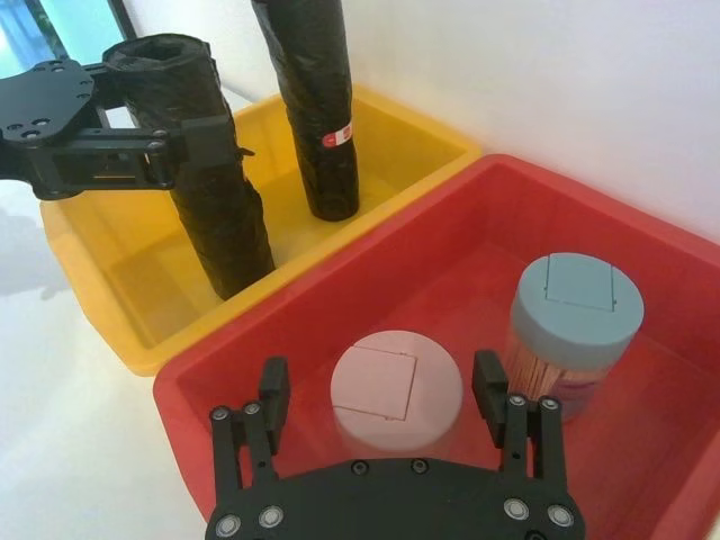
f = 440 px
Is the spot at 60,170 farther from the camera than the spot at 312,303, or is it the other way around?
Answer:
the spot at 312,303
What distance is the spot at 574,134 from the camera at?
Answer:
25.9 centimeters
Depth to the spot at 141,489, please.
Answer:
22.6 centimeters
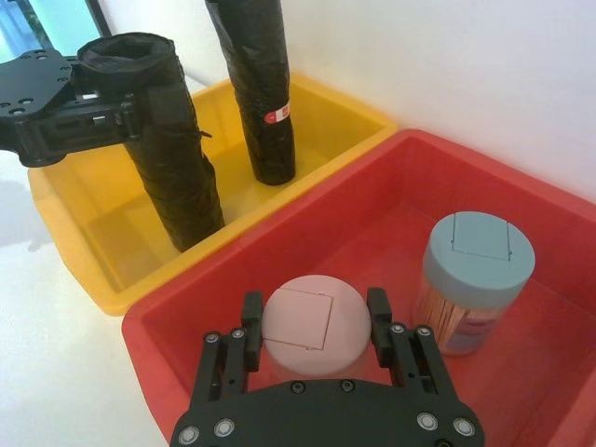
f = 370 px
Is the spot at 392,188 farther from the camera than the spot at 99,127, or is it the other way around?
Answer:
the spot at 392,188
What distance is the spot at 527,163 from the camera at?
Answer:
24.7 centimeters
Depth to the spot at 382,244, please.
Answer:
28.4 centimeters
